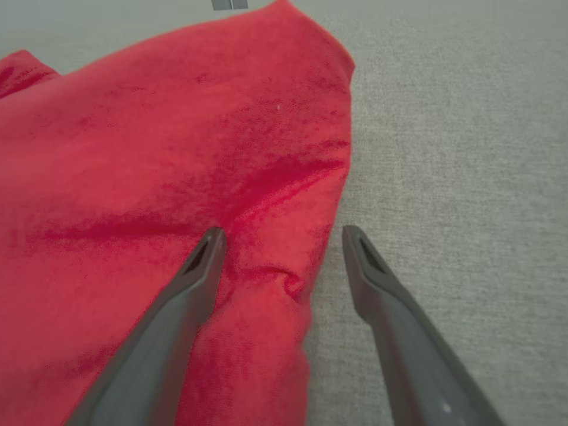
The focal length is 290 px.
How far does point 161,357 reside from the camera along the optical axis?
0.062 m

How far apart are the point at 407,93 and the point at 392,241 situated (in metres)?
0.103

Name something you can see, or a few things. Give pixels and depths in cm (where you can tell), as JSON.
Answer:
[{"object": "bare counter", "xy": [484, 177], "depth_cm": 13.3}, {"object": "folded red garment", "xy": [101, 177]}]

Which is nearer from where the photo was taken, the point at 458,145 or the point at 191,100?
the point at 191,100

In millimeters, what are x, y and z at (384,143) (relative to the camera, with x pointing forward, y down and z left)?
(149, -35, -51)

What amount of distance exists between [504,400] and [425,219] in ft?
0.212

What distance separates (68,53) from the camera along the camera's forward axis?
0.821 feet

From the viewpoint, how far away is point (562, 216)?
0.121 m

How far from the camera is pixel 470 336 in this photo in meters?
0.098

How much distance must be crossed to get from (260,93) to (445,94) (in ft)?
0.413

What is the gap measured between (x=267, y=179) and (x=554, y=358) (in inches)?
4.38

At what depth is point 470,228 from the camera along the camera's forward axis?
11.9 cm

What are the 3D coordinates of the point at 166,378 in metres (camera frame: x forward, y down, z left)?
(0.061, 0.036, 0.025)

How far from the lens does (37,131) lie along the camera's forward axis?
0.333 feet

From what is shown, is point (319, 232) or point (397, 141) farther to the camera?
point (397, 141)

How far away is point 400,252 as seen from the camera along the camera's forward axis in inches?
4.53

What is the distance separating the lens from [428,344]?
0.066 m
